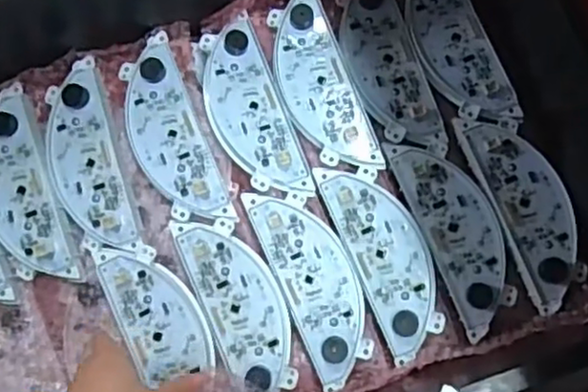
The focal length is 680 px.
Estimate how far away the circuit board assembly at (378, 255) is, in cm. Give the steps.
Edges: (319, 167), (405, 365)
Actual span ≈ 18.3 cm
Apparent span = √((405 - 319)² + (365 - 167)²) = 216 px
Depth = focal length · actual span / apparent span = 680 · 18.3 / 216 = 57.6 cm
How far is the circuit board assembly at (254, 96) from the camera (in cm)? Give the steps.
Edges: (239, 15), (312, 196)
Actual span ≈ 17.4 cm
Apparent span = √((312 - 239)² + (196 - 15)²) = 195 px
Depth = focal length · actual span / apparent span = 680 · 17.4 / 195 = 60.7 cm
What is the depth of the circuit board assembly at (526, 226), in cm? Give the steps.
Edges: (461, 117), (553, 313)
Actual span ≈ 18.5 cm
Apparent span = √((553 - 461)² + (313 - 117)²) = 217 px
Depth = focal length · actual span / apparent span = 680 · 18.5 / 217 = 58.0 cm
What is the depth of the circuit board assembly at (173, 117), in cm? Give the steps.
Edges: (159, 31), (235, 220)
Actual span ≈ 18.2 cm
Apparent span = √((235 - 159)² + (220 - 31)²) = 204 px
Depth = focal length · actual span / apparent span = 680 · 18.2 / 204 = 60.7 cm
